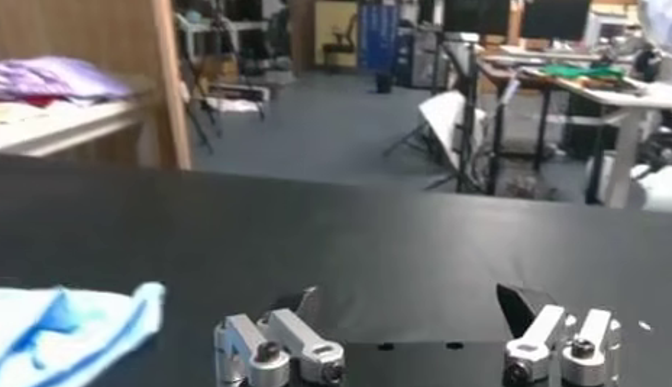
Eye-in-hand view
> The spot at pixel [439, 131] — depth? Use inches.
Around 122.4 in.
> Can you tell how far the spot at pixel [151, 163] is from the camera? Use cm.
Roughly 133.2 cm from the viewpoint.
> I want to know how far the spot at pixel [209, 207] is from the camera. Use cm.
About 55.9 cm from the camera.
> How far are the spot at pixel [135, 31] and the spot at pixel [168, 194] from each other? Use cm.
It comes to 107.9 cm.
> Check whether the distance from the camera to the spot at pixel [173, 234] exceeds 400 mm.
yes
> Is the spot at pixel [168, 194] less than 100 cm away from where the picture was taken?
yes
